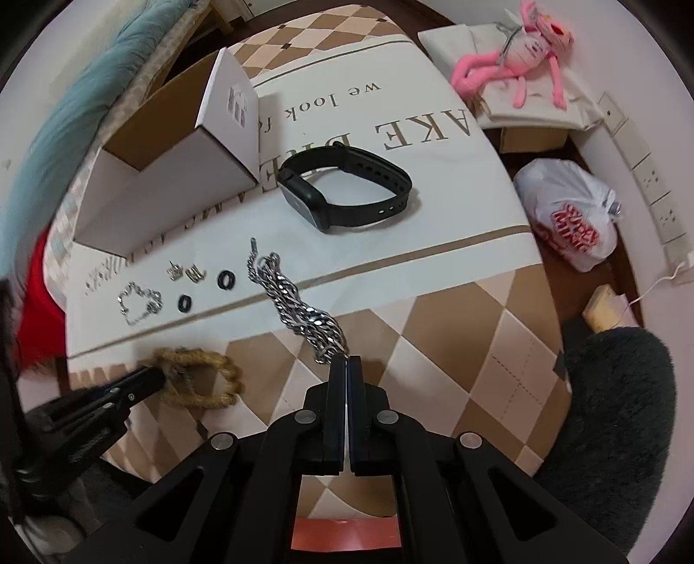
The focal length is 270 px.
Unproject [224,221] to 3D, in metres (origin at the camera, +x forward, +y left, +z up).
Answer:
(0.179, 0.089, 0.054)

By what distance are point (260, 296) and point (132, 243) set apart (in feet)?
0.52

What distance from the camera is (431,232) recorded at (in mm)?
144

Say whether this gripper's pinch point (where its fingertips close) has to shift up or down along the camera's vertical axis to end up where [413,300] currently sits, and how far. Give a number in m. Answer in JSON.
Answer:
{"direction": "up", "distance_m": 0.033}

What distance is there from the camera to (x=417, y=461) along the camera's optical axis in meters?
0.06

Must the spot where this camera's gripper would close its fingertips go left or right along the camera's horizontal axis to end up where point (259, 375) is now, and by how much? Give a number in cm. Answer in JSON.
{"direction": "left", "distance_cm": 5.4}

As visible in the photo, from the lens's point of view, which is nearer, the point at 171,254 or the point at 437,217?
the point at 437,217

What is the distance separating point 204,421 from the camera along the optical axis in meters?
0.16

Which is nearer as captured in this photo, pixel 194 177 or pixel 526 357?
pixel 526 357

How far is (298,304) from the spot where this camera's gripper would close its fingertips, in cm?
4.9

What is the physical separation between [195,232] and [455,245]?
187 mm

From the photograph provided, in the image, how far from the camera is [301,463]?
65 millimetres

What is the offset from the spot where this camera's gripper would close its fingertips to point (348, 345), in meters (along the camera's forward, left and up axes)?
(0.016, -0.001, 0.009)

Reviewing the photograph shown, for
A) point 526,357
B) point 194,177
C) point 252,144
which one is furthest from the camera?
point 252,144

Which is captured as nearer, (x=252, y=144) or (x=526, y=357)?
(x=526, y=357)

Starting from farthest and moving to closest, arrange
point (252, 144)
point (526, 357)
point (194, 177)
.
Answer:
point (252, 144), point (194, 177), point (526, 357)

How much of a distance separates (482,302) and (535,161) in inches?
23.61

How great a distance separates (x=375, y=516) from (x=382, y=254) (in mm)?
164

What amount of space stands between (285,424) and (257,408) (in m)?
0.09

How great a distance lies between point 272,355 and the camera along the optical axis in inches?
6.09

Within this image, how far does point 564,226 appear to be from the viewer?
374 millimetres

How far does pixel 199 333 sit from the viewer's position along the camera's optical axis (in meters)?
0.17

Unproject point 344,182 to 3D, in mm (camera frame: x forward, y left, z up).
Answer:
(161, 0, 72)

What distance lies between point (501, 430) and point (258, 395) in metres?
0.15

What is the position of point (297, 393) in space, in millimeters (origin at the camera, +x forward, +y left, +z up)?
(148, 28, -58)

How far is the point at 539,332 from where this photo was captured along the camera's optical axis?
12.1 cm

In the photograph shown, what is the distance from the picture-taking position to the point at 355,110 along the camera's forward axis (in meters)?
0.17
